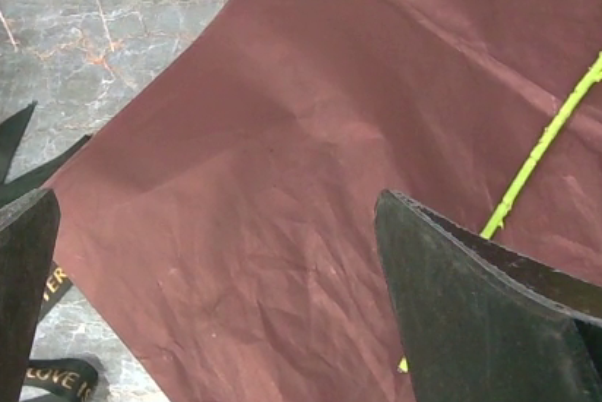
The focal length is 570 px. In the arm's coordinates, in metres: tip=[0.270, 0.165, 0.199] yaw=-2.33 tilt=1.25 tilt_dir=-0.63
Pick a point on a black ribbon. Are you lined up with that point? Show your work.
Black ribbon: at (70, 379)
Where the gripper would land if it went straight down: (338, 272)
Gap right in the image ≈ -0.155 m
Gap up in the image ≈ -0.056 m
Image right, in the arm's axes = (cos(yaw), sin(yaw)) = (cos(-2.33), sin(-2.33)) = (-0.688, -0.725)
Image up, in the arm's axes = (-sin(yaw), cos(yaw)) = (0.725, -0.688)
Move = gap right × image right + gap up × image up = -0.155 × (-0.688, -0.725) + (-0.056) × (0.725, -0.688) = (0.066, 0.151) m
Target = tip + move = (0.270, 0.165) + (0.066, 0.151) = (0.336, 0.316) m
Distance to move = √(0.066² + 0.151²) = 0.165 m
Lined up (within 0.02 m)? 0.165 ≥ 0.02, so no
